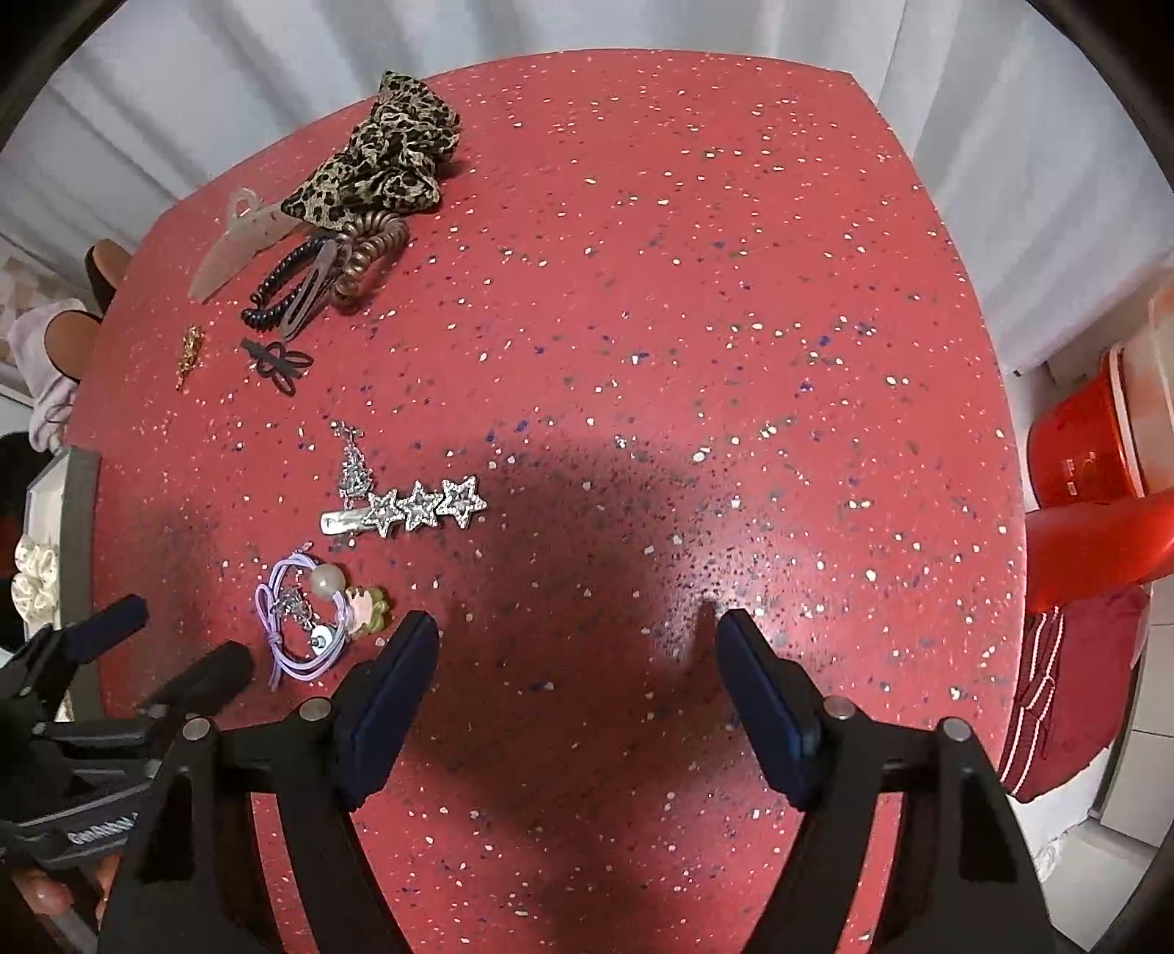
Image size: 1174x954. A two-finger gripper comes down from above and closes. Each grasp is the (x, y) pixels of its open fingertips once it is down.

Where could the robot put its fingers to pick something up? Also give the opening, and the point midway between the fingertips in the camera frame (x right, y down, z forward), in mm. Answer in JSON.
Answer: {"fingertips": [[401, 460], [406, 569]], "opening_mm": 40, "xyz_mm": [-61, 4, 154]}

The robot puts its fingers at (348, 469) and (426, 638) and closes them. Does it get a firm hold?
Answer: No

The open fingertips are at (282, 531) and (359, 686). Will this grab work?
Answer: Yes

